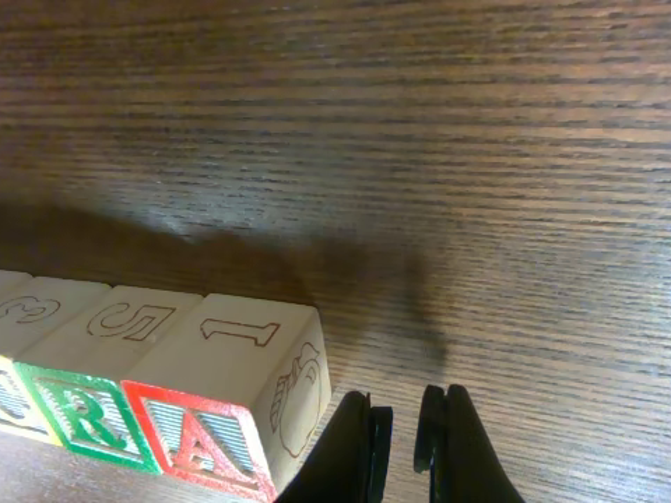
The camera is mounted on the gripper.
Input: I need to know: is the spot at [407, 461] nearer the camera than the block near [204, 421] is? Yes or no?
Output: no
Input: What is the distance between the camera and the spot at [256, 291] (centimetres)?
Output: 10.9 cm from the camera.
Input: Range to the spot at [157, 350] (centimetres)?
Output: Depth: 9.9 cm.
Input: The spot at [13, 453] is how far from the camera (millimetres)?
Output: Depth: 217 mm.
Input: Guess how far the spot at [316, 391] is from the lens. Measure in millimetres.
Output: 109 mm, roughly.
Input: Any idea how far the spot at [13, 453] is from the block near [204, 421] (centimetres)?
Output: I get 18.4 cm.
